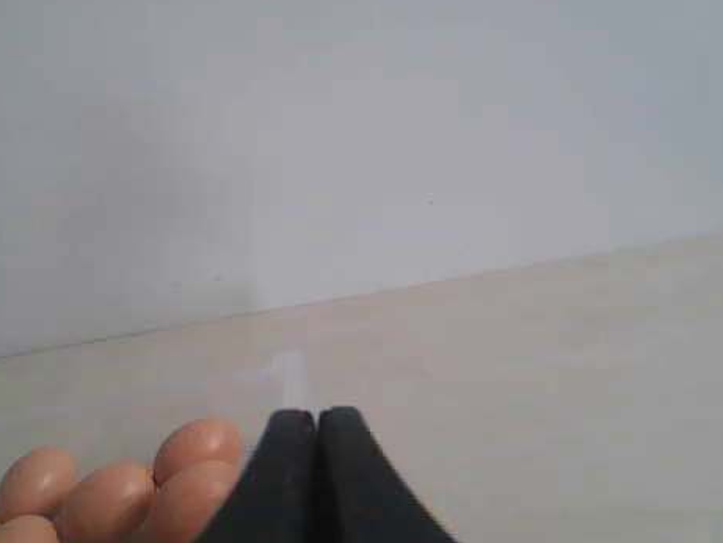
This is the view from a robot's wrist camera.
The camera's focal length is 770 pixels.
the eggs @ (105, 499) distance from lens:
43.5 centimeters
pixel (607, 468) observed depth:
46.7 centimeters
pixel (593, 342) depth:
59.6 centimeters
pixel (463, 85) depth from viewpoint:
64.2 centimeters
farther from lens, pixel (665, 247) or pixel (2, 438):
pixel (665, 247)
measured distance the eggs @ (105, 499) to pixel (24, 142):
34.4 centimeters
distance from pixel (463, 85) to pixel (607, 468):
32.5 centimeters
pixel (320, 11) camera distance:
60.8 centimeters
